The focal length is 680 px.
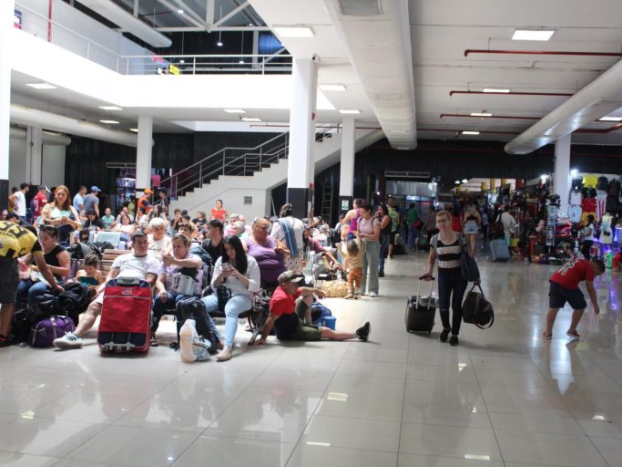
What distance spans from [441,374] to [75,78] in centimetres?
1544

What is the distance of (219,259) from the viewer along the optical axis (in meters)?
7.24

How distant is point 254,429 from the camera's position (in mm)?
4510

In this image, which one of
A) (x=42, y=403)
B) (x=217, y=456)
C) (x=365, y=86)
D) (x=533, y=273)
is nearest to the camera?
(x=217, y=456)

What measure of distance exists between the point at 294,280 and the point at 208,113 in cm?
1588

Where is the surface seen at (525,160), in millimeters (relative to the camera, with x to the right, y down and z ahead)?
(8908, -3039, 28354)

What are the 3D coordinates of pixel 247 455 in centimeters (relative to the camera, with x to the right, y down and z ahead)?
(-38, 132, 403)

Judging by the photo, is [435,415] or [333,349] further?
[333,349]

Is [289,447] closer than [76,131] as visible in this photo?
Yes

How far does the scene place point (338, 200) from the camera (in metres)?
29.4

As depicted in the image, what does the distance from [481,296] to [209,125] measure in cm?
2236

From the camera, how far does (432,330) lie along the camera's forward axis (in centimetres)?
865

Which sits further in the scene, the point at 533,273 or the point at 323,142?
the point at 323,142

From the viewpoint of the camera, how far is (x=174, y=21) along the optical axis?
27.2 metres

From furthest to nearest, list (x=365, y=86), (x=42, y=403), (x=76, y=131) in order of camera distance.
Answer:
(x=76, y=131) → (x=365, y=86) → (x=42, y=403)

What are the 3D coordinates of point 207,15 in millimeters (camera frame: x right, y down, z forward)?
(-3626, -7614, 23673)

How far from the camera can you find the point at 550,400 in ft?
18.2

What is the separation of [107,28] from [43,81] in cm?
801

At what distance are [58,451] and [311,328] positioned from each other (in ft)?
12.9

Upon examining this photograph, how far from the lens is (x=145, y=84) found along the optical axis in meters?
21.2

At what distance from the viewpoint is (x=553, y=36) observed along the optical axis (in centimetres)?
1154

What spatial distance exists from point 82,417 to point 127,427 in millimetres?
385

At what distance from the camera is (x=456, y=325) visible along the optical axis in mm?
7789
